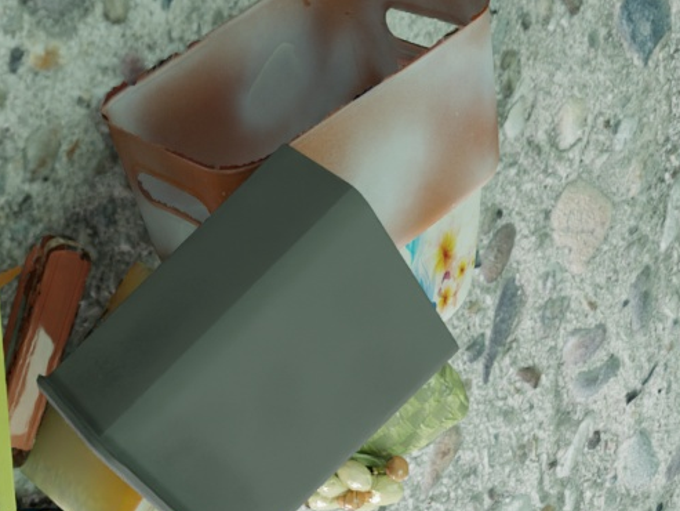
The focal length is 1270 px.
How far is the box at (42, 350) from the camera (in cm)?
95.7
